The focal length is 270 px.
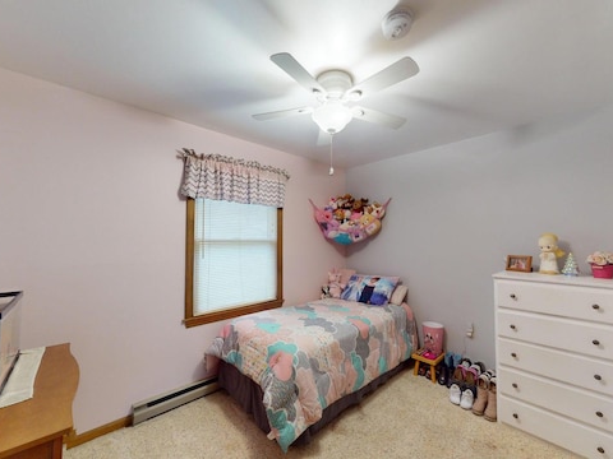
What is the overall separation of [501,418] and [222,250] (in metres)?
2.61

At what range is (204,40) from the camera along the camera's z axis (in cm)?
137

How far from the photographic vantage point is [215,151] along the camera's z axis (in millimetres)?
2559

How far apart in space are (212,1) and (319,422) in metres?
2.51

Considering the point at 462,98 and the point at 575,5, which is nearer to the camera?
the point at 575,5

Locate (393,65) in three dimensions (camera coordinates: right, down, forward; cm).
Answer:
(38, -71, 118)

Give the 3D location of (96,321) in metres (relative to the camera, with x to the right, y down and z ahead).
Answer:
(-1.48, 0.65, 1.92)

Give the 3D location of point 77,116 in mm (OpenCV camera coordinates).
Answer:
(-1574, -774, 1871)

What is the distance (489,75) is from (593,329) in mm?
1691

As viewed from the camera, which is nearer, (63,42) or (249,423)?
(63,42)

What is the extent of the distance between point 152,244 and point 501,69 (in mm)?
2681

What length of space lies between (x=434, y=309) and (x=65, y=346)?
3.01 m

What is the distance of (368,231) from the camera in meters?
3.32

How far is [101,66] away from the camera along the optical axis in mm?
1599

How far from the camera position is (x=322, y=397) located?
6.07 ft

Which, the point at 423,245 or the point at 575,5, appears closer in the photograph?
the point at 575,5

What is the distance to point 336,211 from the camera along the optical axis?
3.46m

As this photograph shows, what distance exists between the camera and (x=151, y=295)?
7.14 ft

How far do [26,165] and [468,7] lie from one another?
101 inches

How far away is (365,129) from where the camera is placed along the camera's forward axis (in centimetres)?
250

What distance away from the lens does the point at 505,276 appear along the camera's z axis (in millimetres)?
2038

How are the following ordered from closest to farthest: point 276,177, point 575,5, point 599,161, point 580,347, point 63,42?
point 575,5 → point 63,42 → point 580,347 → point 599,161 → point 276,177

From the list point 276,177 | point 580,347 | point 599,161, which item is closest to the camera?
point 580,347
